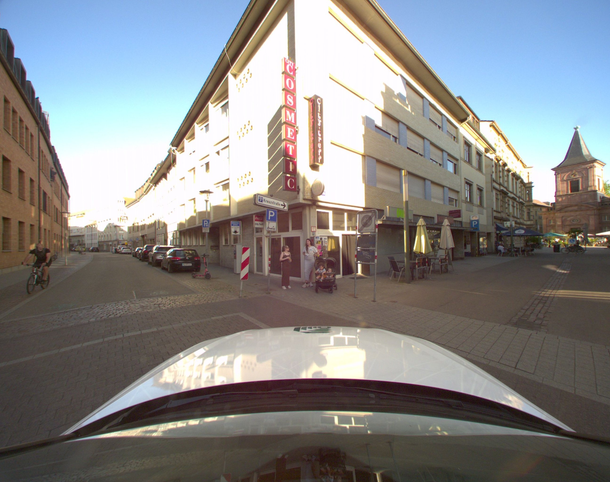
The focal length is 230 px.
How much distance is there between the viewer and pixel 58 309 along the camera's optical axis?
18.7 feet

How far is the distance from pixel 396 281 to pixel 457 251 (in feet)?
47.7

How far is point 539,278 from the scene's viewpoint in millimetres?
9961

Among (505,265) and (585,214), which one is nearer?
(505,265)

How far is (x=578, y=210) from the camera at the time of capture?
197 feet

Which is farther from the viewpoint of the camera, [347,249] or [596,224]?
[596,224]

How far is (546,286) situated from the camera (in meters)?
8.23

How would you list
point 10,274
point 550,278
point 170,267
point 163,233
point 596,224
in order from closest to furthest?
1. point 550,278
2. point 170,267
3. point 10,274
4. point 163,233
5. point 596,224

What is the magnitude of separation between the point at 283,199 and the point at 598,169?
92.2 metres

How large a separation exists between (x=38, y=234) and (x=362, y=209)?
28.2m

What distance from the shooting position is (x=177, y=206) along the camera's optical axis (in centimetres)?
2423

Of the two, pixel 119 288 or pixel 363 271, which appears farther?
pixel 363 271

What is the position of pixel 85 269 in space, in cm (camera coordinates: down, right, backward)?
(207, -1578, -1606)

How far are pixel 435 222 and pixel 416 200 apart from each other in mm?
1900

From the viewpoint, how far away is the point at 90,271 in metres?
14.4

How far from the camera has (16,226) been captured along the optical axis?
15.6m

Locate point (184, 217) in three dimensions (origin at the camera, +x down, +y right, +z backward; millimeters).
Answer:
(-2228, -12958, -23673)

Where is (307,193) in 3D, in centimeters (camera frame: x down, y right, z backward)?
(-166, -5, -835)

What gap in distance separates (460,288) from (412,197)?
757 cm

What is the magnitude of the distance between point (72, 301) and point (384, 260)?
12.1 meters

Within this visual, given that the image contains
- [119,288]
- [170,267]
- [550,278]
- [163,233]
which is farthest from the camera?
[163,233]

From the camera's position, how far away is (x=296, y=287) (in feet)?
28.2

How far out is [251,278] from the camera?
35.8 feet
